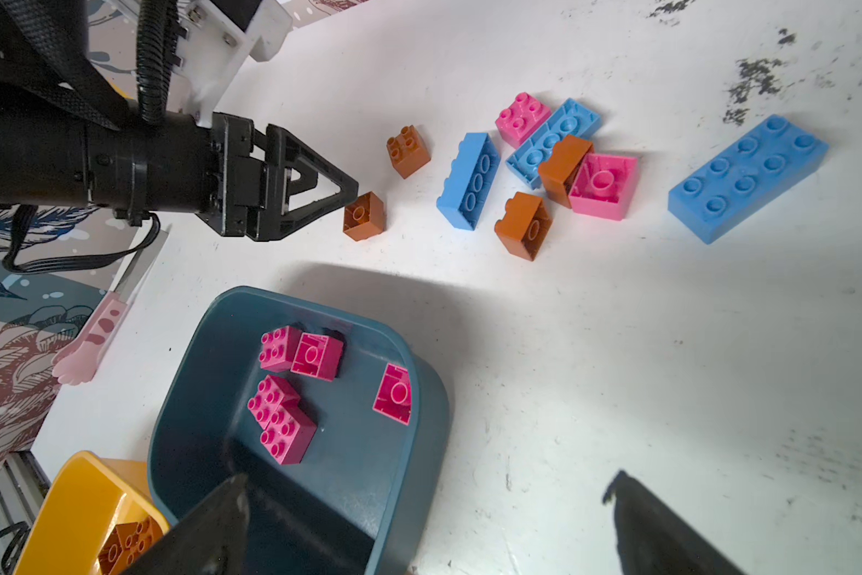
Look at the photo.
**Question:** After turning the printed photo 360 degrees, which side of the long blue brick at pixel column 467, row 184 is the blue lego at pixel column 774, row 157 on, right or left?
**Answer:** right

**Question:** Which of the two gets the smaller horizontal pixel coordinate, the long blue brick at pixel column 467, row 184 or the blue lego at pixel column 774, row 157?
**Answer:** the long blue brick

